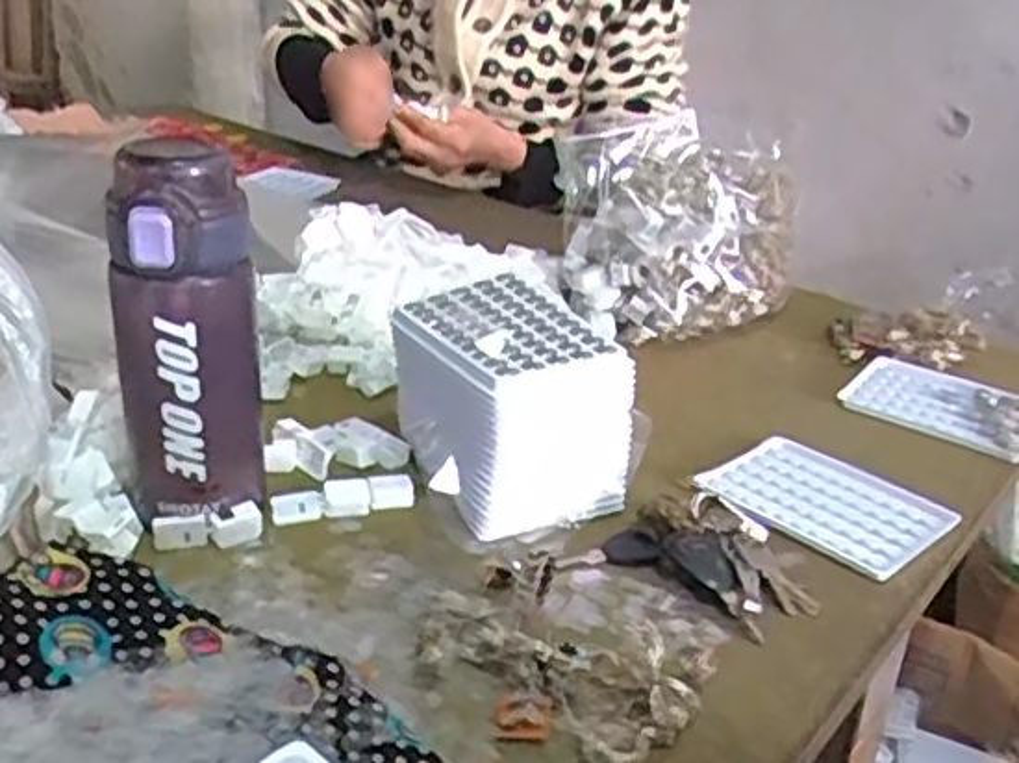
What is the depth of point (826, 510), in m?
0.620
